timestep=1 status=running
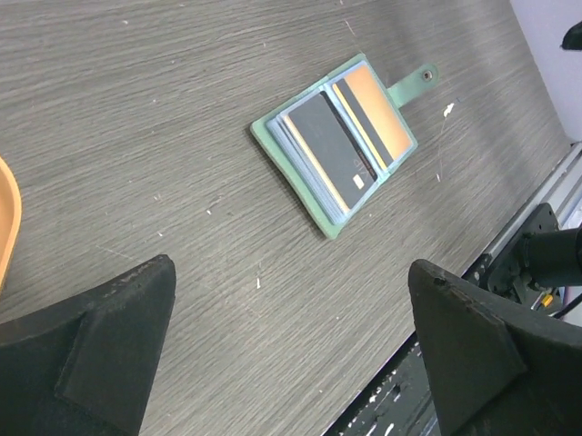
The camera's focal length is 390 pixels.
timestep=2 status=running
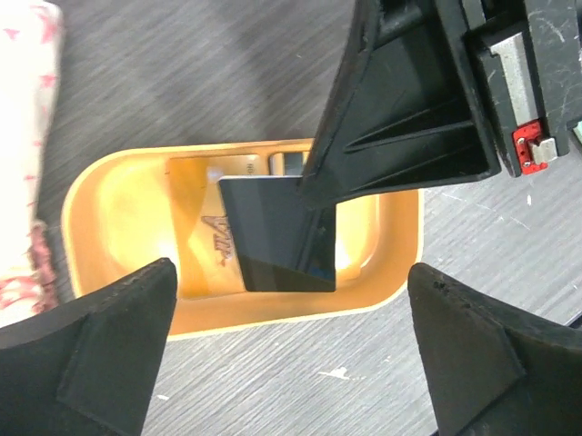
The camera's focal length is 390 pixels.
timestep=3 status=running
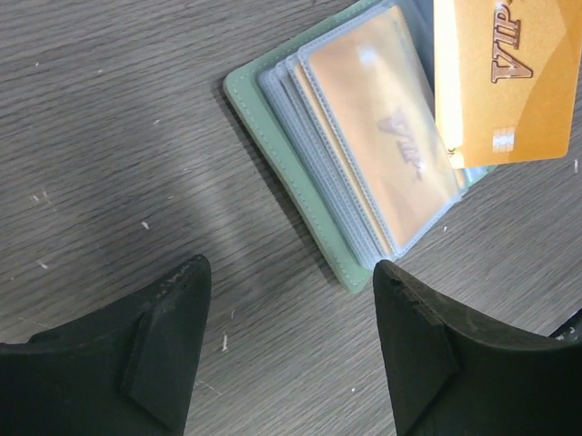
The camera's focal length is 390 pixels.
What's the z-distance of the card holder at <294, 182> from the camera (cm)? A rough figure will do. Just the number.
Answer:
15
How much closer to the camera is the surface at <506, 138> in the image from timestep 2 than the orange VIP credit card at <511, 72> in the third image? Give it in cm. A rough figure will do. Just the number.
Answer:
4
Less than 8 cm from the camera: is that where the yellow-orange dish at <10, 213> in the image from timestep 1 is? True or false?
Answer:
False
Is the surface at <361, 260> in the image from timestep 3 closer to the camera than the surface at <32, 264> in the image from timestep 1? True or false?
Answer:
True
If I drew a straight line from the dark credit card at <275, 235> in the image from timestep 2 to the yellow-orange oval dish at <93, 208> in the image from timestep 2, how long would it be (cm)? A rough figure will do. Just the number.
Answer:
10
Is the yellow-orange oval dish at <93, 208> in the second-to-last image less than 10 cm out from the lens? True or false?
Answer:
False
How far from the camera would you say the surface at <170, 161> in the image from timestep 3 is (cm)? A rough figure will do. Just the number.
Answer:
14
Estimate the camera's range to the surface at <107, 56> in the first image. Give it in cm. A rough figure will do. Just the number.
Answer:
24
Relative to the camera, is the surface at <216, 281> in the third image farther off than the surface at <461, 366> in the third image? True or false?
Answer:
True
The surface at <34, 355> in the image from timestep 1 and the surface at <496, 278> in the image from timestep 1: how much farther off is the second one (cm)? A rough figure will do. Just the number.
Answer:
33
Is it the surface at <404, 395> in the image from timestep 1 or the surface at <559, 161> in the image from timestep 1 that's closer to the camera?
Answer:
surface at <404, 395> in the image from timestep 1
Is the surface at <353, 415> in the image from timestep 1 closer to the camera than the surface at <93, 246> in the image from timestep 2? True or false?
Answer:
False
